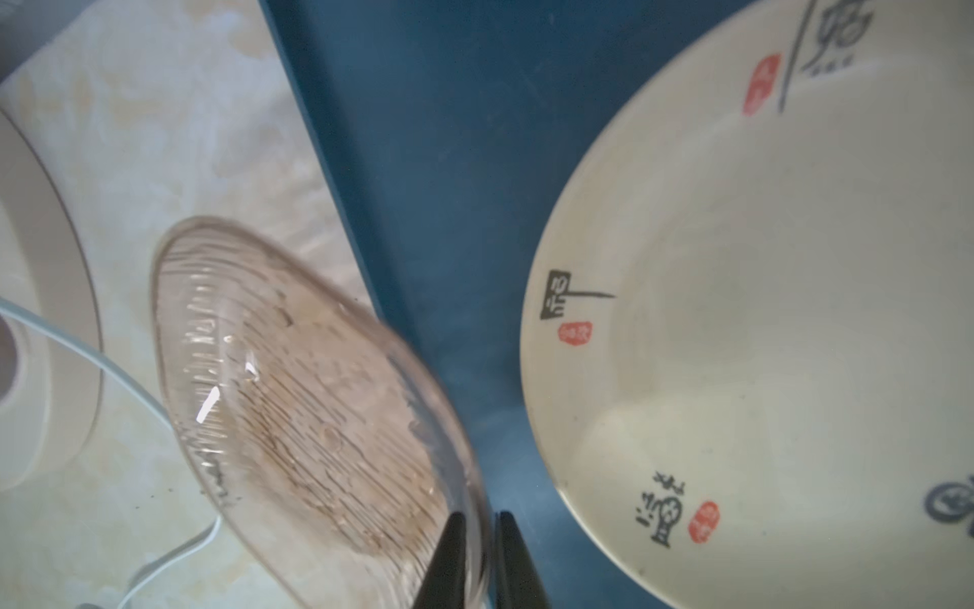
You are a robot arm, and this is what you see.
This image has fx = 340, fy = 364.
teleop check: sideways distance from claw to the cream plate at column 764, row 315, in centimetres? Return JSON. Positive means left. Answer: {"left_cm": -7.2}
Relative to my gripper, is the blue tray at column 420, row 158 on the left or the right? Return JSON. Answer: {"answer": "left"}
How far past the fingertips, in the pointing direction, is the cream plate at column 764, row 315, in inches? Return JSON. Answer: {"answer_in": 0.6}
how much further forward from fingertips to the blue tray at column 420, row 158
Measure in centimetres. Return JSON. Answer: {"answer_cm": 5.3}
